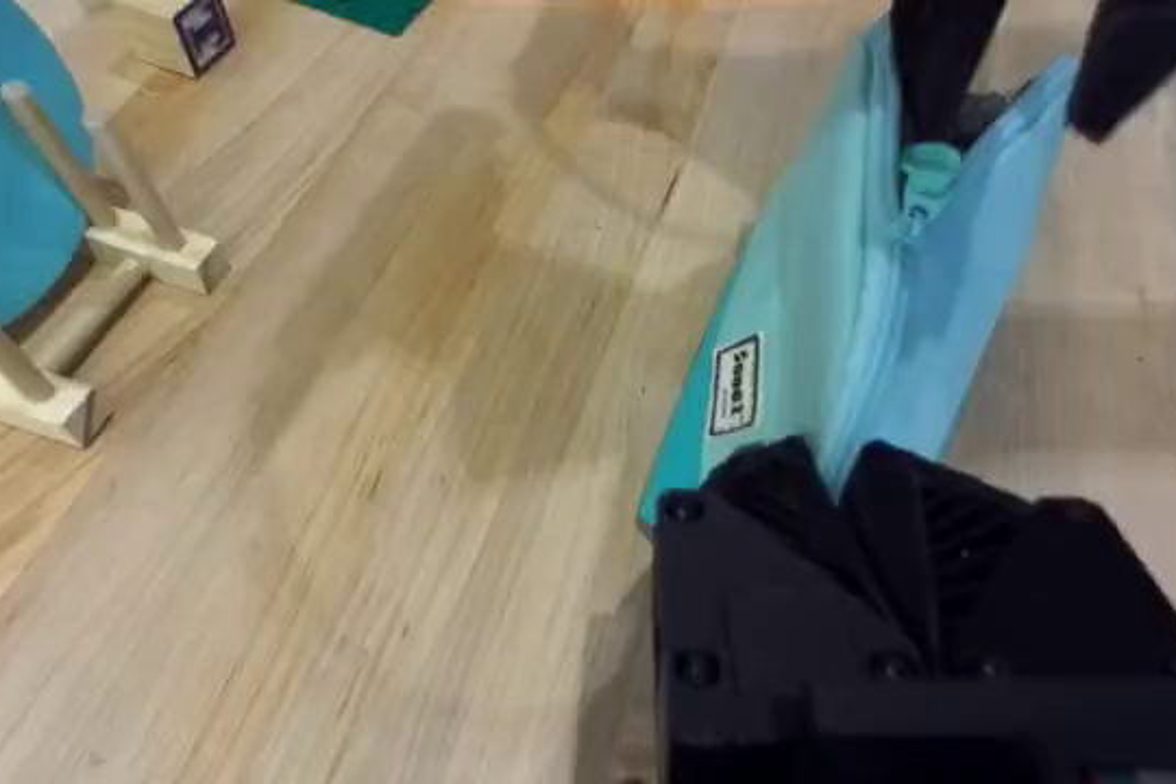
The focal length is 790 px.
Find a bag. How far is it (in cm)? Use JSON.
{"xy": [865, 327], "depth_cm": 21.0}
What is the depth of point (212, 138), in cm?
32.8
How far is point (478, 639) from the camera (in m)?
0.237
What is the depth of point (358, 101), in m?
0.349
